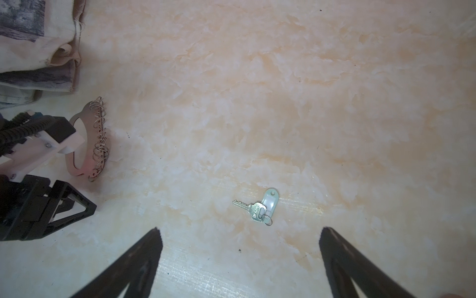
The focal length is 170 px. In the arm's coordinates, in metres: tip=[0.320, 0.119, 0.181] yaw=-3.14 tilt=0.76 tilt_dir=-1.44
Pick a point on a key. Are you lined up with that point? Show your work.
Key: pixel (253, 209)
Spot straight below the gripper: (253, 212)
Offset right in the image ≈ 0.000 m
Offset up in the image ≈ 0.004 m
Image right, in the arm's axes = (cos(yaw), sin(yaw)) = (cos(-3.14), sin(-3.14)) = (-1.000, -0.002)
Image up, in the arm's axes = (-sin(yaw), cos(yaw)) = (0.002, -1.000)
Move = offset right × image right + offset up × image up = 0.000 × (-1.000, -0.002) + 0.004 × (0.002, -1.000) = (0.000, -0.004) m
New position = tip + move = (0.320, 0.119) + (0.000, -0.004) = (0.320, 0.115) m
Length of the move = √(0.000² + (-0.004)²) = 0.004 m
Lined up (within 0.02 m)? 0.004 < 0.02, so yes
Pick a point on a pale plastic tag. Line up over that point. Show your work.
Pale plastic tag: pixel (270, 201)
Spot straight below the gripper: (253, 212)
Offset right in the image ≈ 0.027 m
Offset up in the image ≈ 0.016 m
Image right, in the arm's axes = (cos(yaw), sin(yaw)) = (cos(-3.14), sin(-3.14)) = (-1.000, -0.002)
Image up, in the arm's axes = (-sin(yaw), cos(yaw)) = (0.002, -1.000)
Move = offset right × image right + offset up × image up = 0.027 × (-1.000, -0.002) + 0.016 × (0.002, -1.000) = (-0.027, -0.016) m
New position = tip + move = (0.320, 0.119) + (-0.027, -0.016) = (0.293, 0.103) m
Length of the move = √((-0.027)² + (-0.016)²) = 0.031 m
Lined up before moving (within 0.02 m)? 0.031 ≥ 0.02, so no
